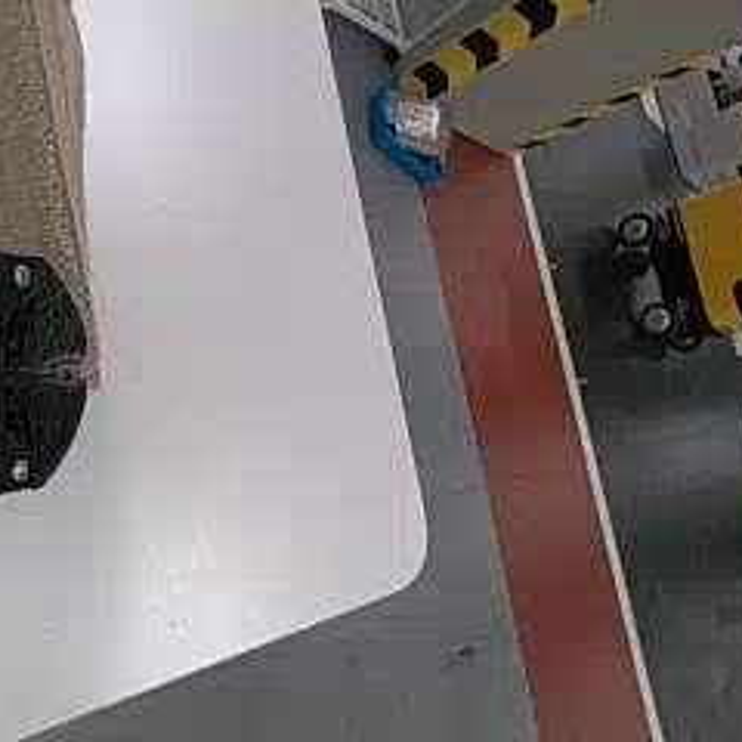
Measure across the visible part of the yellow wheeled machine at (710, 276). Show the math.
Real span: about 71.9 cm
Endpoints: (686, 203), (729, 332)
Apparent span = sqrt((729 - 686)^2 + (332 - 203)^2) = 136 px
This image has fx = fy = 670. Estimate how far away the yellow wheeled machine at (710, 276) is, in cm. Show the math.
Depth = focal length * real span / apparent span = 670 * 71.9 / 136 = 354.2 cm
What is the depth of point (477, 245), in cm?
251.0
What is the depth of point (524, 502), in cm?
229.2
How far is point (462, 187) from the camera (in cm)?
254.1
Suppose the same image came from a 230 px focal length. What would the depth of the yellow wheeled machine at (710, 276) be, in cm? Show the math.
Depth = focal length * real span / apparent span = 230 * 71.9 / 136 = 121.6 cm
